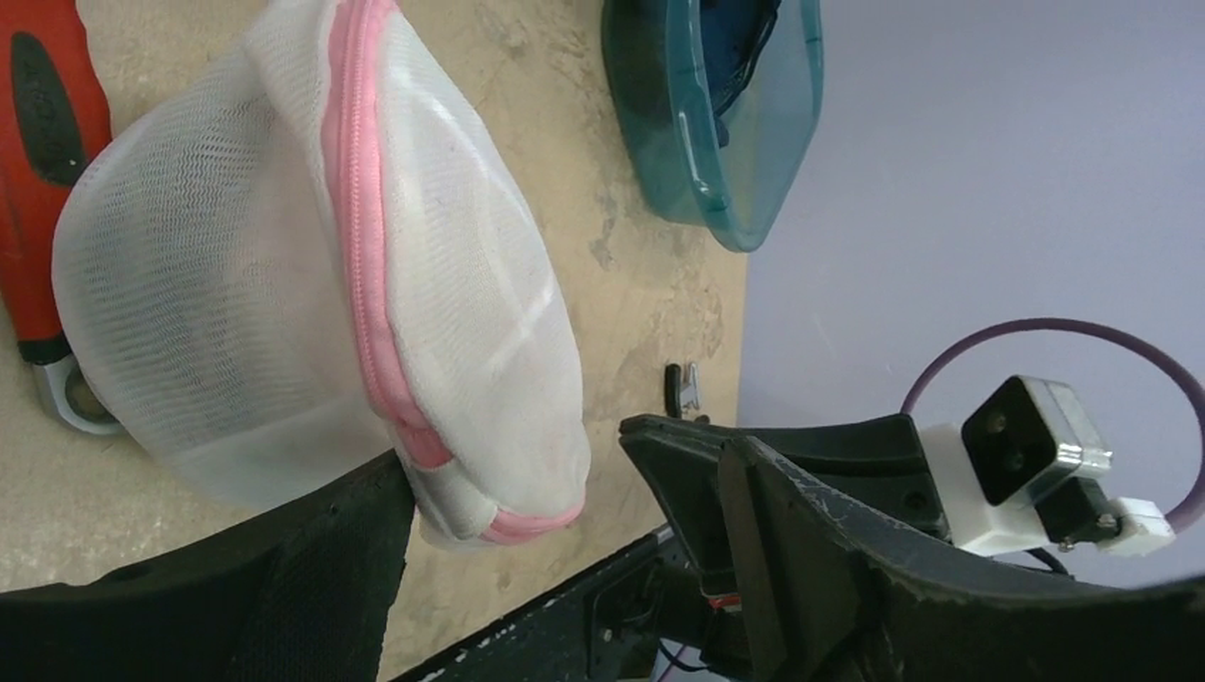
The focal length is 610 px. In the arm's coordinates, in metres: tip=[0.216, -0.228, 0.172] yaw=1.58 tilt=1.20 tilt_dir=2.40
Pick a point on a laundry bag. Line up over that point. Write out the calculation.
Laundry bag: at (265, 262)
Going straight down, the gripper lands at: (551, 445)
Gap right in the image ≈ -0.046 m
Gap up in the image ≈ 0.044 m
Image right, in the arm's axes = (cos(yaw), sin(yaw)) = (cos(1.58), sin(1.58)) = (-0.009, 1.000)
Image up, in the arm's axes = (-sin(yaw), cos(yaw)) = (-1.000, -0.009)
Move = gap right × image right + gap up × image up = -0.046 × (-0.009, 1.000) + 0.044 × (-1.000, -0.009) = (-0.044, -0.046) m
Goal = tip + move = (0.216, -0.228) + (-0.044, -0.046) = (0.172, -0.274) m
Length of the move = √((-0.044)² + (-0.046)²) = 0.064 m
Lined up before the move (within 0.02 m)? 0.064 ≥ 0.02, so no
